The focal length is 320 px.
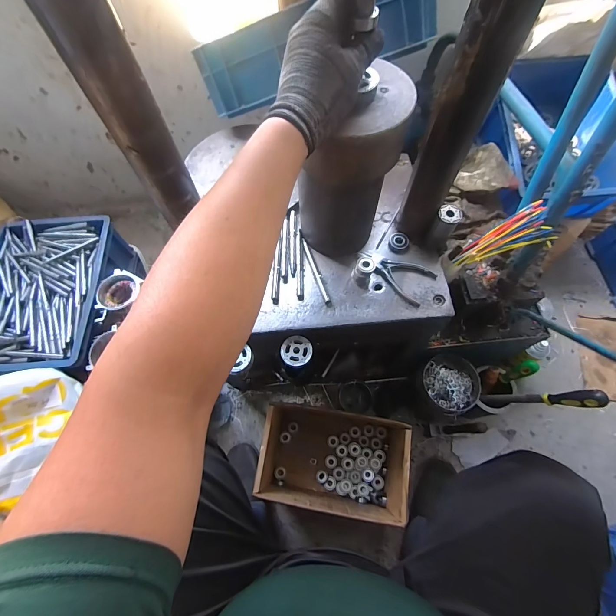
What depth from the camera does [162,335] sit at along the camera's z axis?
0.199 m

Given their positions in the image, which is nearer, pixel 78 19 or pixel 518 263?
pixel 78 19

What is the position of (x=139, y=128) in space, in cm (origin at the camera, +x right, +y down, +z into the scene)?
(-19.5, -20.8, 36.7)

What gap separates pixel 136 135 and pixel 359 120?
0.258 m

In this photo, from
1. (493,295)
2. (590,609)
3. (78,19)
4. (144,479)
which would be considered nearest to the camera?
(144,479)

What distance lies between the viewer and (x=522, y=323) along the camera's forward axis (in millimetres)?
710

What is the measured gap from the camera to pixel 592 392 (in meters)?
0.582

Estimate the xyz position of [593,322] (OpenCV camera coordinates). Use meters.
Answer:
(0.906, 0.047, 1.006)

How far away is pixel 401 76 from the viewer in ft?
1.240

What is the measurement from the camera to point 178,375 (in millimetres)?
201

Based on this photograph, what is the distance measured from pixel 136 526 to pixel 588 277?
1.361 m

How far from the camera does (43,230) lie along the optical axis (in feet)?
2.755

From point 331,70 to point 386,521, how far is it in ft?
2.366

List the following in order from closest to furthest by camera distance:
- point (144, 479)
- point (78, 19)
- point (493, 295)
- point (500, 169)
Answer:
point (144, 479) → point (78, 19) → point (493, 295) → point (500, 169)

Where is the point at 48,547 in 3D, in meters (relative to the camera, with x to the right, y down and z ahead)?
(-0.127, 0.118, 0.156)

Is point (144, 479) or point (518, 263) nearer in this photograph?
point (144, 479)

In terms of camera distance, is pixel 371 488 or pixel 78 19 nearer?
pixel 78 19

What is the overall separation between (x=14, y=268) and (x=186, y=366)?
883 mm

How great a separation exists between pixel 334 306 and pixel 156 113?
355 mm

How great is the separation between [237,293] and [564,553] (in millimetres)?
455

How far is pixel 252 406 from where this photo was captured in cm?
90.0

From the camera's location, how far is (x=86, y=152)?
3.393 ft

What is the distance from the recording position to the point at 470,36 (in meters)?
0.320
